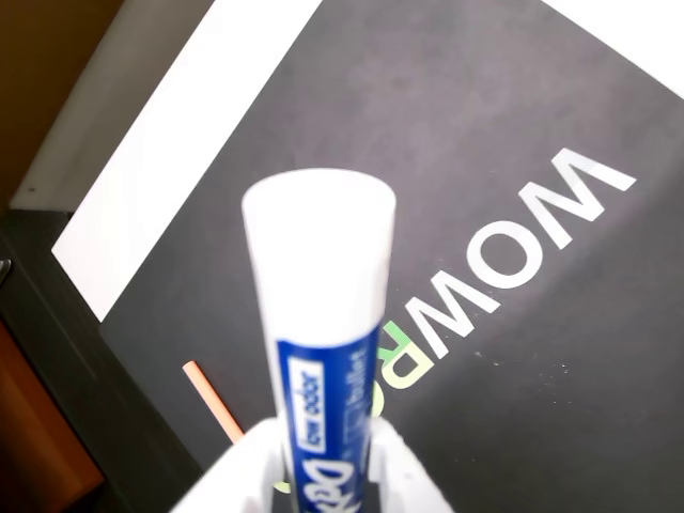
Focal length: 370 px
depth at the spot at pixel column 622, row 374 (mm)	202
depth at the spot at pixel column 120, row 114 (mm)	355
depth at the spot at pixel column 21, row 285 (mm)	1356
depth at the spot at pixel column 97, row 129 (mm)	361
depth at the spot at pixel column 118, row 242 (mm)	317
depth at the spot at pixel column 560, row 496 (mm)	216
